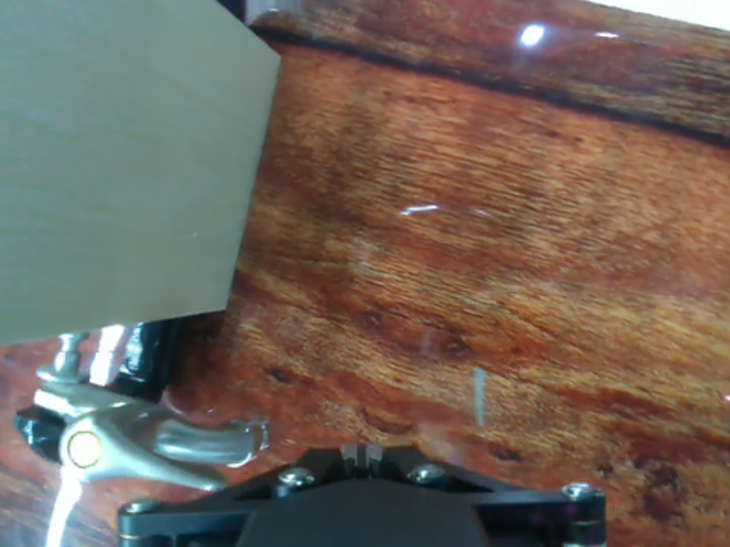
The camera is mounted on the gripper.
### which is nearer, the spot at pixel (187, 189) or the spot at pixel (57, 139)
The spot at pixel (57, 139).

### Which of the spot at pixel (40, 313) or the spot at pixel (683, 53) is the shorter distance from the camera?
The spot at pixel (40, 313).

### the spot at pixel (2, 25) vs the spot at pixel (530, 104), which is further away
The spot at pixel (530, 104).

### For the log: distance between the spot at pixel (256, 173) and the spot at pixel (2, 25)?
~22.9 cm.

